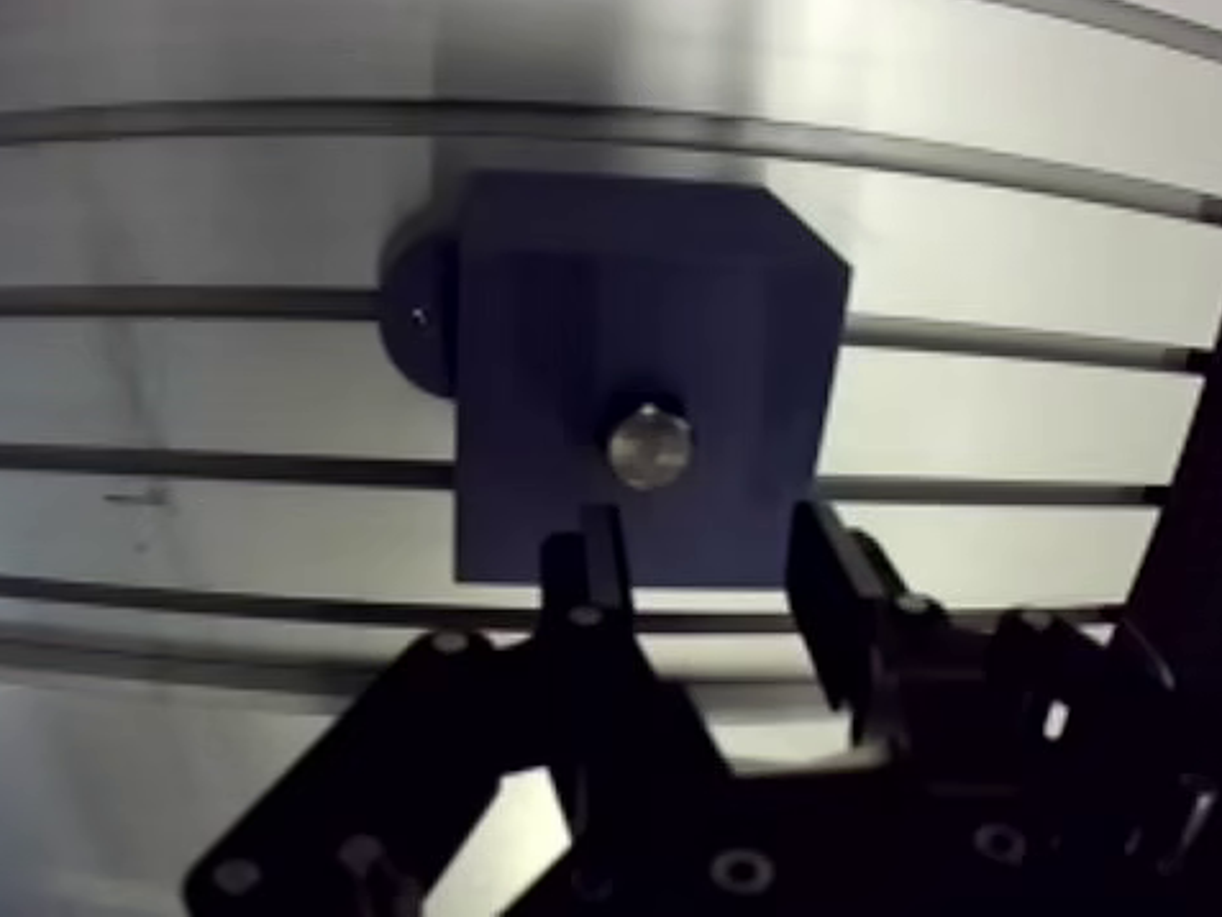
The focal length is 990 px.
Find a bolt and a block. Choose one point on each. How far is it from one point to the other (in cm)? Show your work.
Bolt: pixel (651, 441), depth: about 18.7 cm
Block: pixel (646, 288), depth: about 17.9 cm
Gap in the image plane: about 2.8 cm
Depth gap = 18.7 - 17.9 = 0.8 cm
Total distance = sqrt(gap in the image plane^2 + depth gap^2) = sqrt(2.8^2 + 0.8^2) = 2.9 cm
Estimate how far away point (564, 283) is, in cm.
17.9
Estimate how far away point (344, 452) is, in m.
0.273
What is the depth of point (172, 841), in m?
0.334
